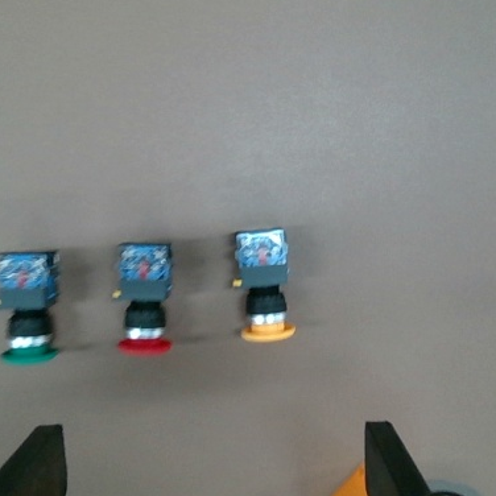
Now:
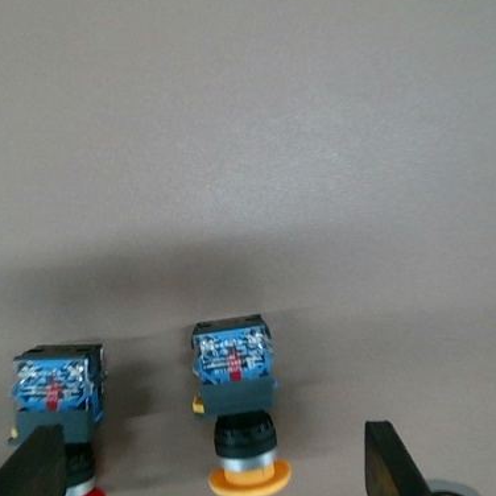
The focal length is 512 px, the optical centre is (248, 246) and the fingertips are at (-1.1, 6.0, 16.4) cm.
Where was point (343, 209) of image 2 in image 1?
[340, 159]
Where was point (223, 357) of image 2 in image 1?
[255, 249]
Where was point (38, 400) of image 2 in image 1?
[134, 272]
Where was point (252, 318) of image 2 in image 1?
[275, 228]
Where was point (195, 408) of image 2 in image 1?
[235, 283]
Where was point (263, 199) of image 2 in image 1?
[284, 150]
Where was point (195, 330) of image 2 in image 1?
[237, 233]
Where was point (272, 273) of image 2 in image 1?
[289, 199]
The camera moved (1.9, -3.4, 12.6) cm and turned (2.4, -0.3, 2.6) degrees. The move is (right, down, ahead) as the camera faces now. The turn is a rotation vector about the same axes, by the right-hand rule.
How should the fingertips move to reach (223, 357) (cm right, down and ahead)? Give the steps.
Match in image 1: (255, 249)
Lens distortion: small
Corrected for the turn = (255, 249) rotated by (-2.4, 0.3, -2.6) degrees = (258, 270)
Disparity in y = 270 - 357 = -87 px
Pixels from centre = 270 - 246 = 24 px
Depth = (focal length · move down - pixels from centre · move ahead) / disparity = (512 · (-3.4) - 24 · 12.6) / (-87) = (-1740.8 - 302.4) / (-87) = -2043.2 / (-87) = 23.5 cm
Right of the camera = (x - centre x) · depth / focal length = (223 - 248) · 23.5 / 512 = -1.1 cm
Down from the camera = (y - centre y) · depth / focal length = (357 - 246) · 23.5 / 512 = 5.1 cm
Offset = (right, down, depth) - fingertips = (-1.1, 5.1, 23.5) - (-1.1, 6.0, 16.4) = (0.0, -0.9, 7.1) cm
Between the fingers? no
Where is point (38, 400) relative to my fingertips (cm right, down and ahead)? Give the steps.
Match in image 1: (134, 272)
Lens distortion: small
Corrected for the turn = (134, 272) rotated by (-2.4, 0.3, -2.6) degrees = (138, 299)
Disparity in y = 299 - 400 = -101 px
Pixels from centre = 299 - 246 = 53 px
Depth = (focal length · move down - pixels from centre · move ahead) / disparity = (512 · (-3.4) - 53 · 12.6) / (-101) = (-1740.8 - 667.8) / (-101) = -2408.6 / (-101) = 23.8 cm
Right of the camera = (x - centre x) · depth / focal length = (38 - 248) · 23.8 / 512 = -9.8 cm
Down from the camera = (y - centre y) · depth / focal length = (400 - 246) · 23.8 / 512 = 7.2 cm
Offset = (right, down, depth) - fingertips = (-9.8, 7.2, 23.8) - (-1.1, 6.0, 16.4) = (-8.7, 1.2, 7.4) cm
Between the fingers? no
